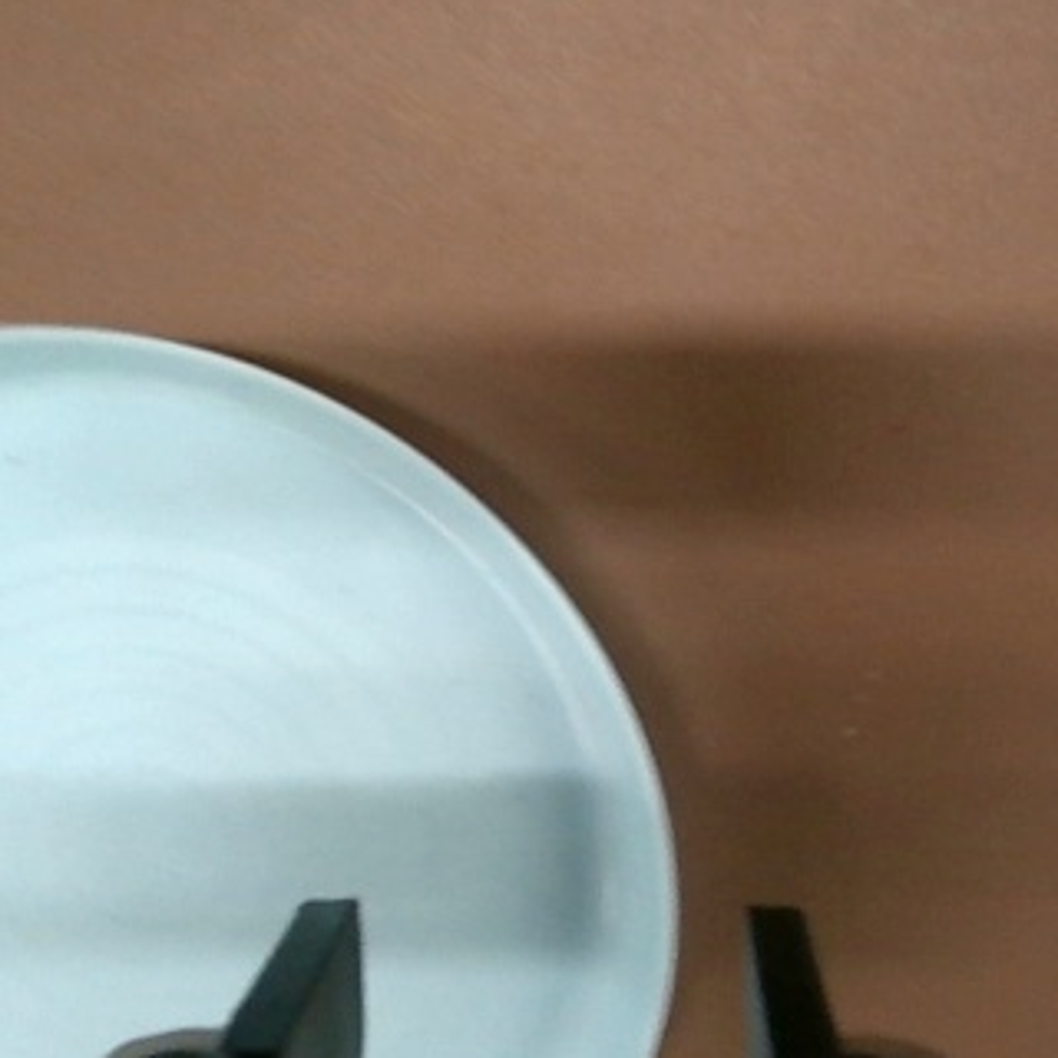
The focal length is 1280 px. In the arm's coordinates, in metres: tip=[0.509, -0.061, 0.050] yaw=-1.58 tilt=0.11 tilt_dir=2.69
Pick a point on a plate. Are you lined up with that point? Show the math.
Plate: pixel (21, 659)
Going straight down, the gripper lands at: (588, 814)
Error right in the picture ≈ -0.095 m
Error up in the picture ≈ 0.025 m
Picture right, in the arm's axes = (cos(yaw), sin(yaw)) = (cos(-1.58), sin(-1.58)) = (-0.009, -1.000)
Picture up, in the arm's axes = (-sin(yaw), cos(yaw)) = (1.000, -0.009)
Move = error right · picture right + error up · picture up = -0.095 · (-0.009, -1.000) + 0.025 · (1.000, -0.009) = (0.026, 0.095) m
New position = tip + move = (0.509, -0.061) + (0.026, 0.095) = (0.535, 0.034) m
Length of the move = √(0.026² + 0.095²) = 0.098 m
Lined up (within 0.02 m)? 0.098 ≥ 0.02, so no
